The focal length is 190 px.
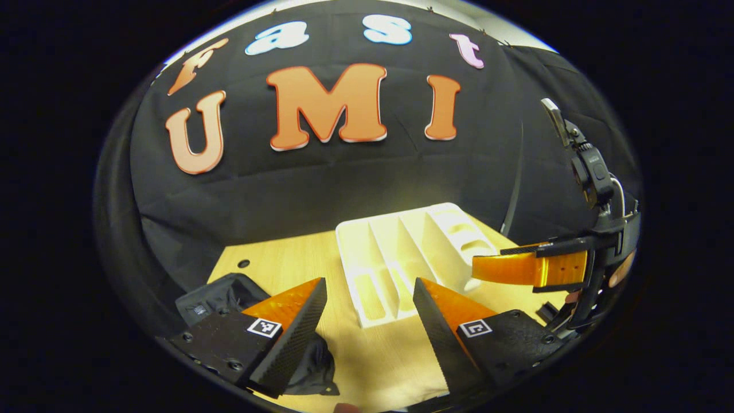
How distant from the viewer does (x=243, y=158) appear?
1.660 ft

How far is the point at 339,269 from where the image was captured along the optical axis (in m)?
0.550

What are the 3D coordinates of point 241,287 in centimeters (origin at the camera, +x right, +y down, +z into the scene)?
(-35.9, 25.1, 39.7)

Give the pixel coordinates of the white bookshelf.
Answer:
(410, 261)

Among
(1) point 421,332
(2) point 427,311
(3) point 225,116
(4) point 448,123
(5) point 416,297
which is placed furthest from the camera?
(4) point 448,123

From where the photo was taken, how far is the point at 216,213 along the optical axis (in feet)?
1.920

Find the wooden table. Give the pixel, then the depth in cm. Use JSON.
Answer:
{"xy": [297, 261], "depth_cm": 59.4}

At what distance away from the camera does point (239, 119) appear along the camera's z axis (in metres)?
0.422

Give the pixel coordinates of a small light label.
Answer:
[199, 309]

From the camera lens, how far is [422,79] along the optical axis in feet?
1.520

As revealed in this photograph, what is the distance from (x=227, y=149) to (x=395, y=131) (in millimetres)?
596

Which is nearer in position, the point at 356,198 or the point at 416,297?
the point at 416,297

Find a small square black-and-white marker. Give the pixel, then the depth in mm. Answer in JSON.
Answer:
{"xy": [264, 328], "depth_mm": 60}

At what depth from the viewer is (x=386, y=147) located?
0.599m

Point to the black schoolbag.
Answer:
(221, 296)

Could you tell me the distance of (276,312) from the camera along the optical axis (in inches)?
3.25

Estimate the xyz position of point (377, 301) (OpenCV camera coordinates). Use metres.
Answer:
(0.030, 0.265, 0.423)

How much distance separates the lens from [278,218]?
677 millimetres

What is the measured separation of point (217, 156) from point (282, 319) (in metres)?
0.687

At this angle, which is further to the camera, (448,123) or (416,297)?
(448,123)

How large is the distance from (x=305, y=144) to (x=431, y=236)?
49.9 cm

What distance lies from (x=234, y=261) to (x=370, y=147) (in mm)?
737
